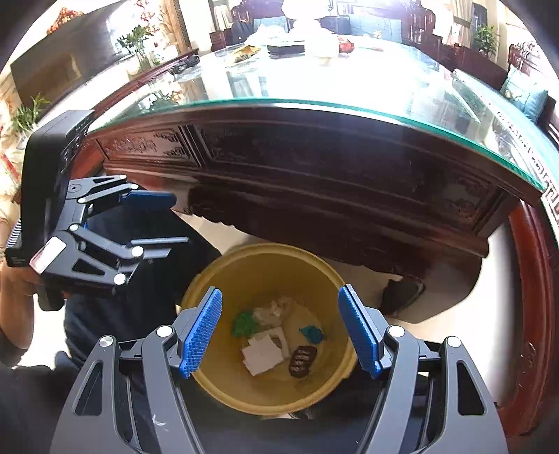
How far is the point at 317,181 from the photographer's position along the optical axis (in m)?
0.269

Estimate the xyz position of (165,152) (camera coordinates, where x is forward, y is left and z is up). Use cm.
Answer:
(34.9, 21.7, 15.7)

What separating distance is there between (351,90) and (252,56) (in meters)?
0.363

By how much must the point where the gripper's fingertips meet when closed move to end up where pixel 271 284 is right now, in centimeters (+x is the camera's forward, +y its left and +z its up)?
(34.4, 1.7, -7.6)

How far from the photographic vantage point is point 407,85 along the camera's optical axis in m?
0.192

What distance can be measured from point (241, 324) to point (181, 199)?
0.322 m

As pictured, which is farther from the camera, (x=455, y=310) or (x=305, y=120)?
(x=455, y=310)

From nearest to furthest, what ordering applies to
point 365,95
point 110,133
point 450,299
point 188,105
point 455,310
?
point 365,95 < point 188,105 < point 450,299 < point 110,133 < point 455,310

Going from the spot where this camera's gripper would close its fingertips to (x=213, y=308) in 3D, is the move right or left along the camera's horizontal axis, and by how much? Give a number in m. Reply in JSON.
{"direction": "left", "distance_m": 0.034}

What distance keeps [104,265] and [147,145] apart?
0.348 meters

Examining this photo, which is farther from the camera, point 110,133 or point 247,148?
point 110,133

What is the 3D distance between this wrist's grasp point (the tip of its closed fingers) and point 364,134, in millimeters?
160

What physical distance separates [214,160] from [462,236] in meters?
0.385

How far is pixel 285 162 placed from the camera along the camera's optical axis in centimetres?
26.3

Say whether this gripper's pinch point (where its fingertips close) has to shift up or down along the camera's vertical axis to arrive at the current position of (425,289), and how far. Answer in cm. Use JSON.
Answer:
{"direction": "down", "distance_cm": 5.8}

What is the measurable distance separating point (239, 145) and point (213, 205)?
0.159m

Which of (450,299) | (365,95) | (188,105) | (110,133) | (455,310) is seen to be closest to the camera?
(365,95)

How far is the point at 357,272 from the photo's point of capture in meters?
0.594

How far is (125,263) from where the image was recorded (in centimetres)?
12.1

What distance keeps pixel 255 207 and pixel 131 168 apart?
374 mm

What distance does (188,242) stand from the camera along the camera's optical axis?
16.1 centimetres

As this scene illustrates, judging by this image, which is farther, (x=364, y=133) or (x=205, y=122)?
(x=205, y=122)

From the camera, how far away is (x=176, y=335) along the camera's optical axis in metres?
0.070

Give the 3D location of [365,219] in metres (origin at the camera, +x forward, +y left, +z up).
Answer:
(0.272, -0.117, 0.021)

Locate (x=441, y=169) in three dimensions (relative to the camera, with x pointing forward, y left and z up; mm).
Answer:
(165, -166, 66)

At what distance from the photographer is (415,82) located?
0.203 m

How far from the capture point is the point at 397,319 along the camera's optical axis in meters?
0.467
